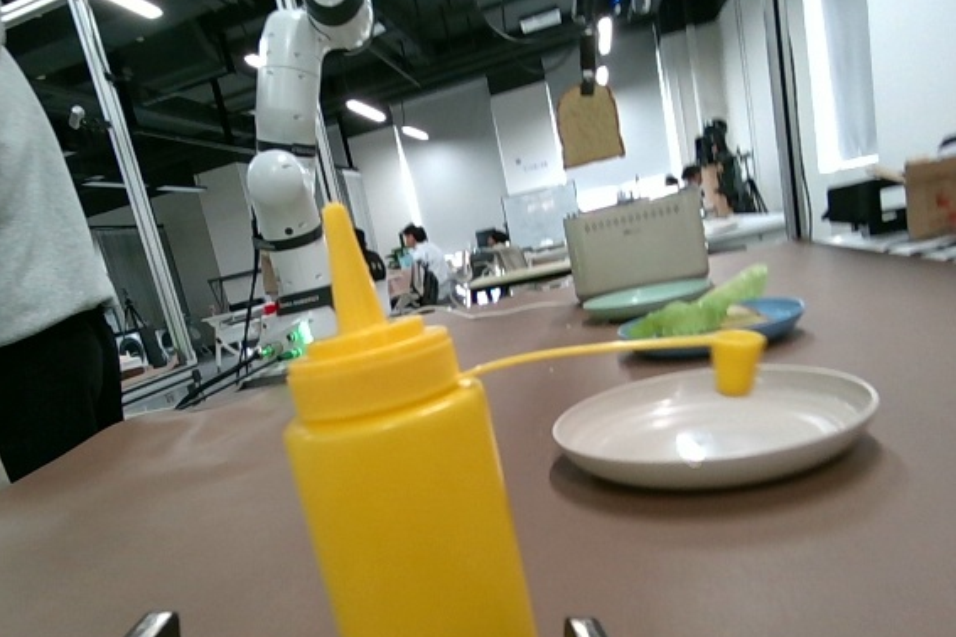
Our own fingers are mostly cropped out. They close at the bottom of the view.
Operator: Give me the in-plane correction for aiming the gripper at the yellow squeeze bottle at (417, 541). (in inches) Answer in JSON. Use signs: + is left and down.
Robot: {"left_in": -0.4, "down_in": -1.2}
